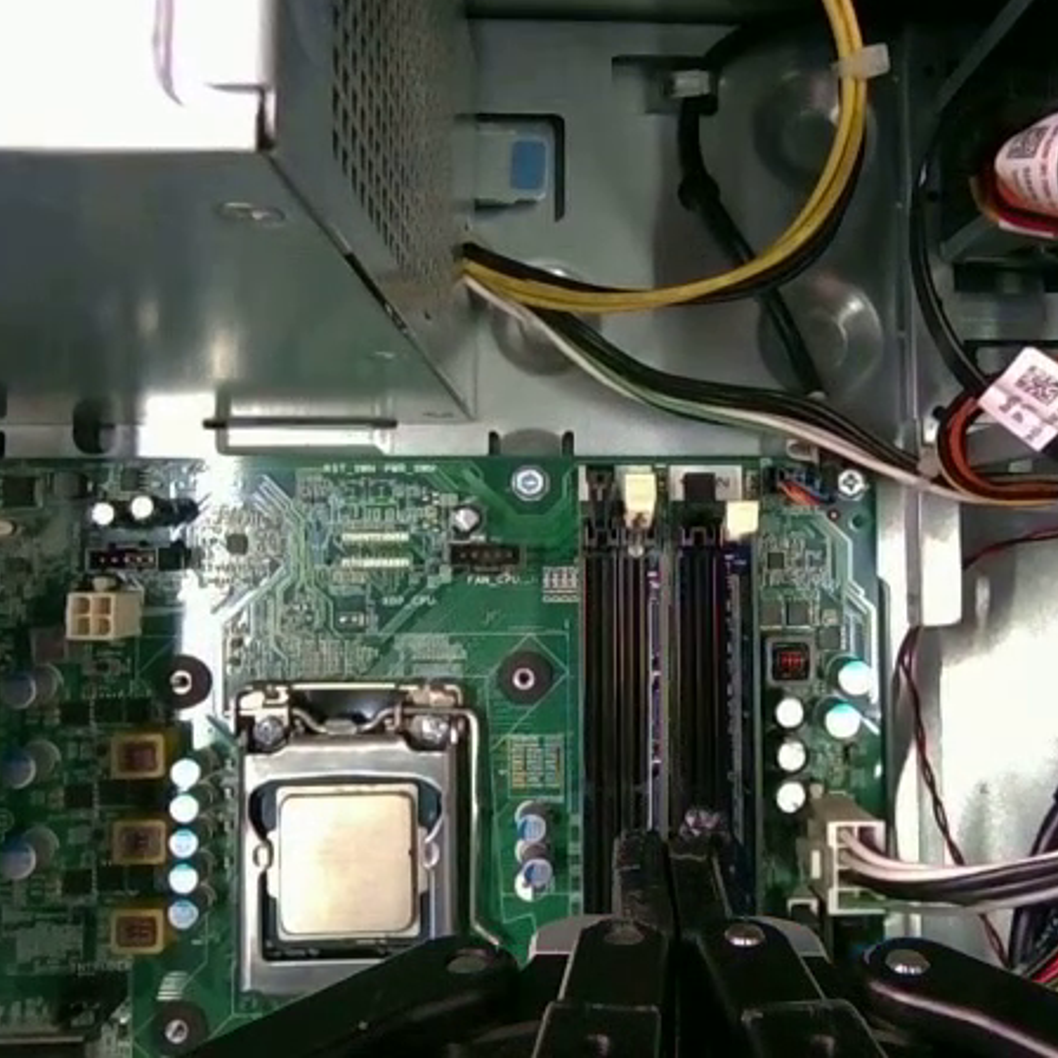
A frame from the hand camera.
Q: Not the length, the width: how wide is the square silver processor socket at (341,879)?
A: To grasp the square silver processor socket at (341,879), the gripper must open about 1.2 inches.
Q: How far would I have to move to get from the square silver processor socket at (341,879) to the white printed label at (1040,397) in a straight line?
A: A string stretched from the square silver processor socket at (341,879) to the white printed label at (1040,397) would measure 6.6 inches.
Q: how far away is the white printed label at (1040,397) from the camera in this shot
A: As far as I can tell, the white printed label at (1040,397) is 5.6 inches from the camera.
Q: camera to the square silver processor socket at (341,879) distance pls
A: The distance from the camera to the square silver processor socket at (341,879) is 7.9 inches.
